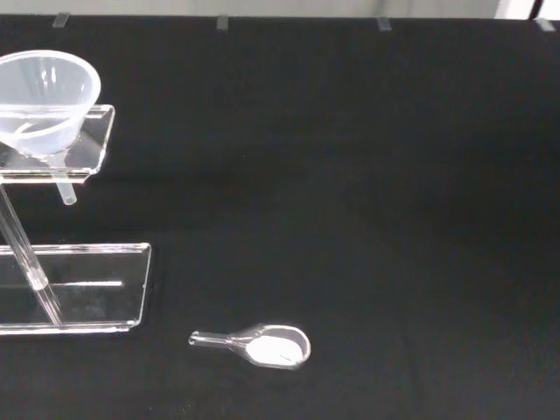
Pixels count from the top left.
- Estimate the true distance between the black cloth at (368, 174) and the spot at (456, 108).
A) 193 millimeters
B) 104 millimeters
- A)
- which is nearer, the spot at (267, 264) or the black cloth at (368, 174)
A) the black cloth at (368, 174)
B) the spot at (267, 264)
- B)
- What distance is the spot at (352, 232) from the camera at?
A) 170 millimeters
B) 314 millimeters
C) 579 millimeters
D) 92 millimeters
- C)
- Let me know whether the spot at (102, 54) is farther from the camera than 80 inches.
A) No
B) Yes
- A)
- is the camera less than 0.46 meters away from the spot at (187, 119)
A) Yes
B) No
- B)
